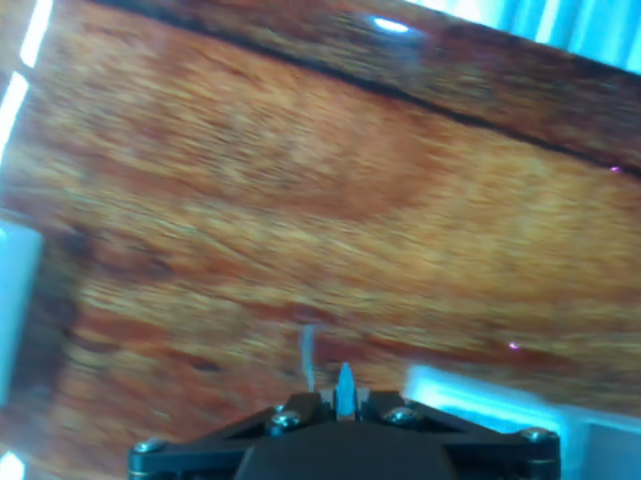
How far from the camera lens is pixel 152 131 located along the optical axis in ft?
1.337

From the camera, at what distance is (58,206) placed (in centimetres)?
41.1

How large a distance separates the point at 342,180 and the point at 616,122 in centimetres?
18.6

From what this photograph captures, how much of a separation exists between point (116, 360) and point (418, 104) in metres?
0.263

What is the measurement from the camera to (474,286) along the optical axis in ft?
1.304

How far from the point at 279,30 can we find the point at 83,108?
0.140 m

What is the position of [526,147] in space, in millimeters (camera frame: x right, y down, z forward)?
(138, -62, 395)

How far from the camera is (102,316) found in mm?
410

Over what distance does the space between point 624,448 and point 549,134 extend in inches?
7.95

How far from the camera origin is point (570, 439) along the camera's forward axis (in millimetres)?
350

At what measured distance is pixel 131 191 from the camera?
40.8 centimetres

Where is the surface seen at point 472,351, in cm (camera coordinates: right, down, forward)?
(10.1, 7.4, 39.8)

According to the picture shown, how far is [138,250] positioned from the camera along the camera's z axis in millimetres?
408

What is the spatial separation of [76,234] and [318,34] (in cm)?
20.8

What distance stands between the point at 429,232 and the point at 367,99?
0.322ft

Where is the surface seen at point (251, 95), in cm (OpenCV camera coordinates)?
(-4.6, -9.6, 40.4)

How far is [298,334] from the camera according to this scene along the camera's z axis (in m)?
0.404

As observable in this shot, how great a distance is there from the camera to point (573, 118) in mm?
394
